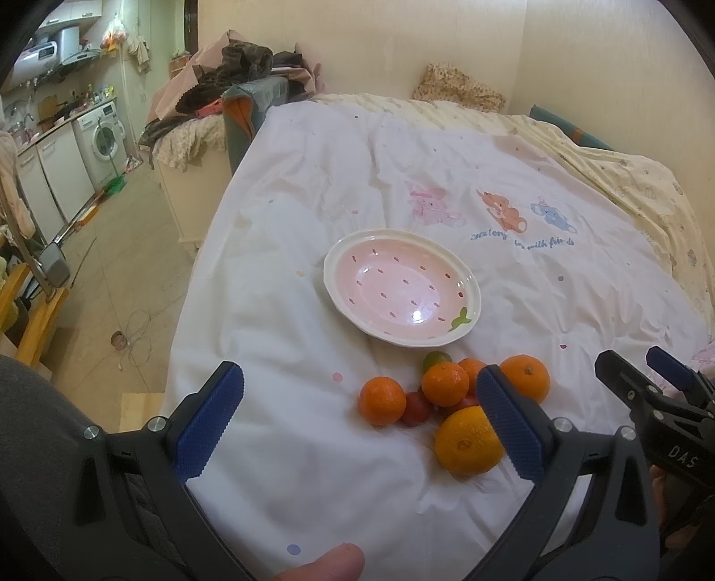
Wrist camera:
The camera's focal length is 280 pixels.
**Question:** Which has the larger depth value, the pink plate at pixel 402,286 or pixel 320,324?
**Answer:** pink plate at pixel 402,286

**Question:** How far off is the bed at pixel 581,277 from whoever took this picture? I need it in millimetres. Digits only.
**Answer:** 364

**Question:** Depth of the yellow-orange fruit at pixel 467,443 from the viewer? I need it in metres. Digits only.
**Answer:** 0.175

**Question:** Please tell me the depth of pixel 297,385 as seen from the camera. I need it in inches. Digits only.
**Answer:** 9.1

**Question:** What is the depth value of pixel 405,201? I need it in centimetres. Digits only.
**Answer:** 48.3

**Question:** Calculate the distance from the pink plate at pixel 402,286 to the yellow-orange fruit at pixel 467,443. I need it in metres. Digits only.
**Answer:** 0.218

